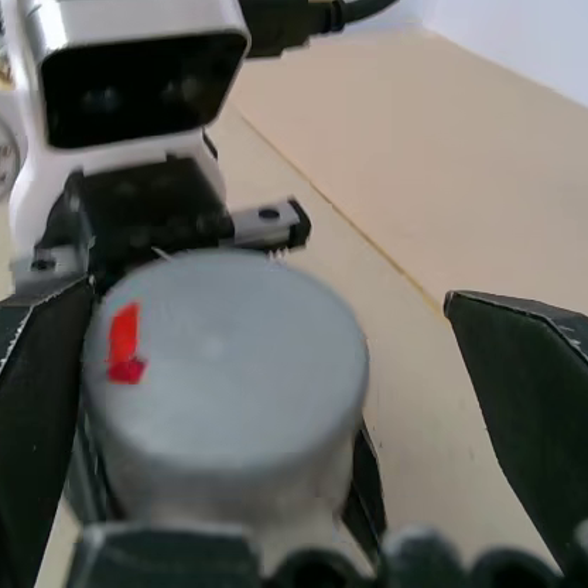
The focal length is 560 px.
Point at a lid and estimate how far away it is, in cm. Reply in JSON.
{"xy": [226, 348], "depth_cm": 9.1}
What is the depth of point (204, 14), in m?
0.105
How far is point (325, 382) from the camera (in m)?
0.087
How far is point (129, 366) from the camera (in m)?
0.089
